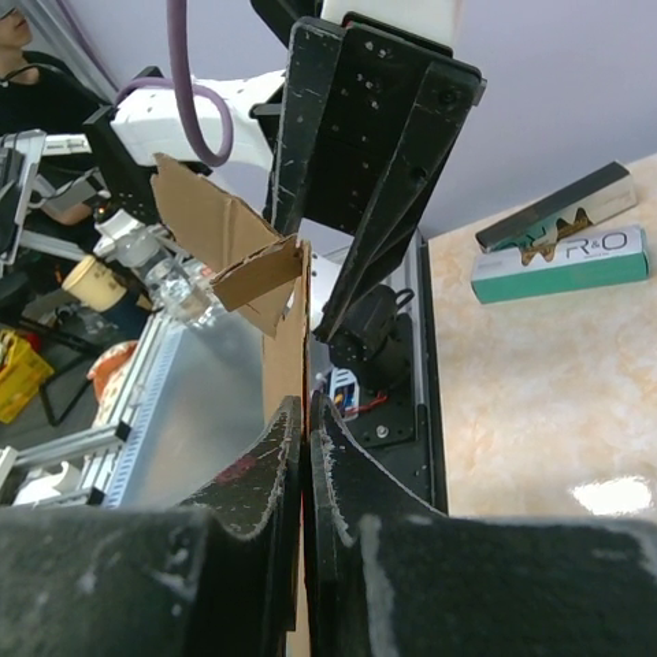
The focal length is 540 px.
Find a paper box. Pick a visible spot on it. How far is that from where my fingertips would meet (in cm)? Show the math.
Where the fingertips would meet: at (309, 405), depth ≈ 14.9 cm
Paper box: at (598, 259), depth ≈ 57.4 cm
Forward = object depth - fingertip depth = 57.4 - 14.9 = 42.5 cm
Right of the fingertips ≈ 30.1 cm
Down from the fingertips ≈ -9.9 cm
Distance = √(forward² + right² + down²) = √(42.5² + 30.1² + (-9.9)²) = 53.0 cm
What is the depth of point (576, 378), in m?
0.542
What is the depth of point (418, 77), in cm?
22.1
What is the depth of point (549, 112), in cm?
71.8
